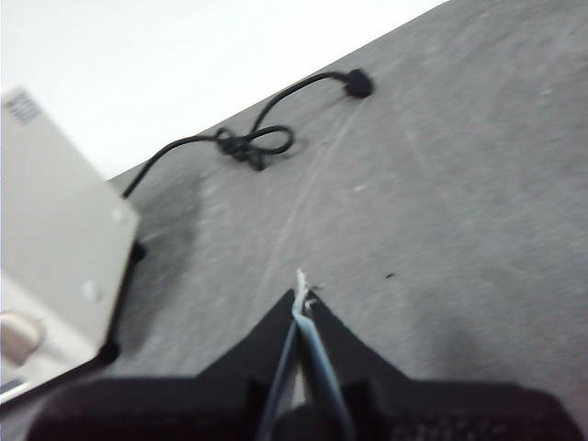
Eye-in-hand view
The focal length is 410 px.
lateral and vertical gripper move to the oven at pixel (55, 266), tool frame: 18.0 centimeters to the left, then 7.1 centimeters down
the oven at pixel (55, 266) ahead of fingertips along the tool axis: 15.8 centimeters
